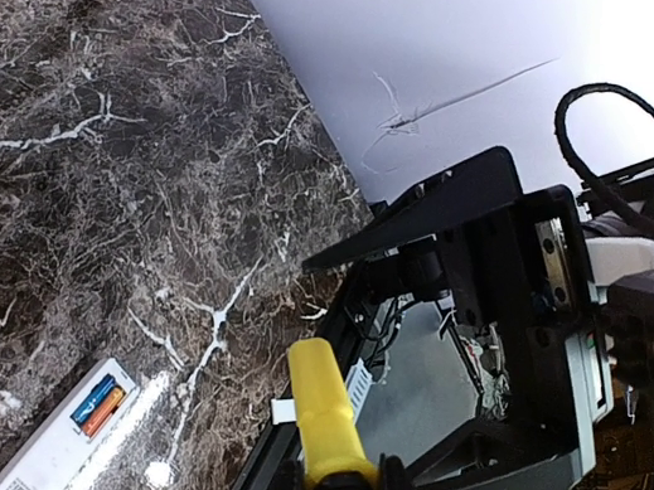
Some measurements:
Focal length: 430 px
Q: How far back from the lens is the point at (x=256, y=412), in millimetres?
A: ~402 millimetres
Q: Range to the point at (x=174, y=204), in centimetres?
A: ~39.5 centimetres
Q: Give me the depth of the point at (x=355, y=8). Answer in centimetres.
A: ~65.8 centimetres
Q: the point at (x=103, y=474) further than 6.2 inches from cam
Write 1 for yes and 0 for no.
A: 1
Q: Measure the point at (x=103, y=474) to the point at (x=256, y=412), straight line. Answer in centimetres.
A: ~17.4 centimetres
